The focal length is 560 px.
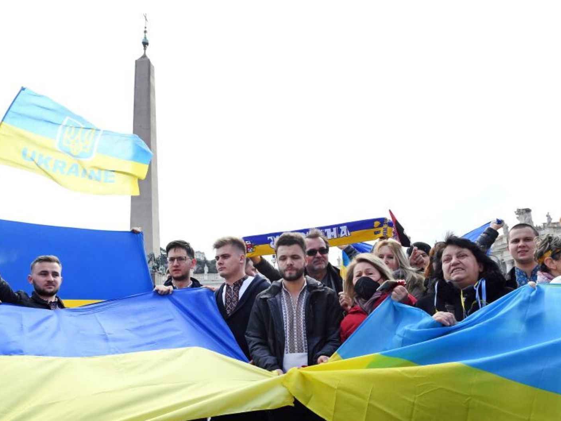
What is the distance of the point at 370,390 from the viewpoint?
10.3ft

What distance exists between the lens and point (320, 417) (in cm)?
355

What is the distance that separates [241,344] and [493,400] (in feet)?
7.08

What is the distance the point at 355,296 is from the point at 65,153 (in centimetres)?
535

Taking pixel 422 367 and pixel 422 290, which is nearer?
pixel 422 367

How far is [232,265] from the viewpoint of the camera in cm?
470

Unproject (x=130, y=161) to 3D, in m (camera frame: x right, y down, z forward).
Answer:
(-2.19, -0.72, 8.24)

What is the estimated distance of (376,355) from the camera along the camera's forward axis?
3.41m

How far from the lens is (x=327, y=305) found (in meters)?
4.11

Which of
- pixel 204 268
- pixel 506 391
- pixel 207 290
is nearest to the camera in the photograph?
pixel 506 391

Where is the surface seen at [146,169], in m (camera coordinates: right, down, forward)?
(-2.02, -0.61, 8.47)

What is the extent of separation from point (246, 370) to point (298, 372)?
533mm

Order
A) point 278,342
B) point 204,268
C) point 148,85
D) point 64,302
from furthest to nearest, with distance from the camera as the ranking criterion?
point 204,268 > point 148,85 > point 64,302 > point 278,342

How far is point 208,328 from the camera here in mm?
4578

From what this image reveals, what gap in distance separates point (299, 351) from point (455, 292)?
1.17 meters

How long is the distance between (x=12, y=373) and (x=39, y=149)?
15.4ft

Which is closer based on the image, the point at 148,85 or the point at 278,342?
the point at 278,342

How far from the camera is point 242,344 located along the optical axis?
4.54m

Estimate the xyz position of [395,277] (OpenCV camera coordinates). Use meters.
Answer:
(1.05, 0.61, 5.14)

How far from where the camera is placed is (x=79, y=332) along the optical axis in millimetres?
4258

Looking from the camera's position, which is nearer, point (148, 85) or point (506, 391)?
point (506, 391)

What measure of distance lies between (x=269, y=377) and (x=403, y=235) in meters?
5.08

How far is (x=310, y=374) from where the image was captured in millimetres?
3359
